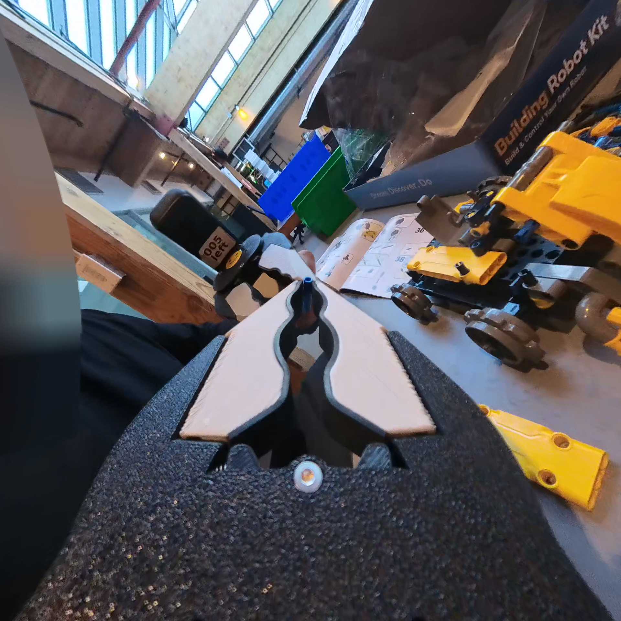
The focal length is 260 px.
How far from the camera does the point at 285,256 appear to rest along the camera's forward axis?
21.8 centimetres

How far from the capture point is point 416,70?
35.6cm

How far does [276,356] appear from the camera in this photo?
0.281 feet

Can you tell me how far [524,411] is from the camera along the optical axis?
5.20 inches

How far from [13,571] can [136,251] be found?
84.9cm

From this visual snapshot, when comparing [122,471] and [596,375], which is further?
[596,375]

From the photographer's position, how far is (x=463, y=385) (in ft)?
0.538

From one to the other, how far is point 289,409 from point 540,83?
1.111 feet

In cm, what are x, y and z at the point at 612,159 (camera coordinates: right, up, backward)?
(12.4, 6.2, -10.7)

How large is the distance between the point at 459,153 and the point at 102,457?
0.434 metres

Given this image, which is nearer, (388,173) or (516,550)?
(516,550)

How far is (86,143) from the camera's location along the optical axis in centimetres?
383.8

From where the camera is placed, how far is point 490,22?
0.927 ft

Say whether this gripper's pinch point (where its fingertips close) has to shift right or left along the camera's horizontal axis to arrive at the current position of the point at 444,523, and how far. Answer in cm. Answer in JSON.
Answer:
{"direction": "right", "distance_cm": 2.4}

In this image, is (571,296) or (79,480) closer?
(571,296)

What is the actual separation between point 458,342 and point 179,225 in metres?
0.254

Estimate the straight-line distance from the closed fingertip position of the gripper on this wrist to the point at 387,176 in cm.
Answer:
29.9

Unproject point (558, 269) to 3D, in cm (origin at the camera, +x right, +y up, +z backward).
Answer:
(11.7, 1.9, -12.3)

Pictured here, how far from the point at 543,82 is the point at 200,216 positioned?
12.85 inches

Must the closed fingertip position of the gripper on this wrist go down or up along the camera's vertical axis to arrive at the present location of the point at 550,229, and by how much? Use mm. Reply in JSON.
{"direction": "up", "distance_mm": 21}

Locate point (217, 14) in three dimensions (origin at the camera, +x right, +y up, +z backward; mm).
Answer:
(-1361, 4338, -3812)

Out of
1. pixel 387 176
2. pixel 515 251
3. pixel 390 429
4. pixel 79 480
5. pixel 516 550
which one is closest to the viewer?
pixel 516 550

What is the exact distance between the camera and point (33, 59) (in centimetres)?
259.5

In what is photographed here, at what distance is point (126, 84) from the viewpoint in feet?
12.991

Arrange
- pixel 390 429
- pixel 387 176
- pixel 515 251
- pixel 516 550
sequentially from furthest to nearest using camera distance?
pixel 387 176, pixel 515 251, pixel 390 429, pixel 516 550

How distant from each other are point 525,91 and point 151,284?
97.0 cm

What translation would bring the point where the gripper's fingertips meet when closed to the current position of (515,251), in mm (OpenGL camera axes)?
(124, 22, -4)
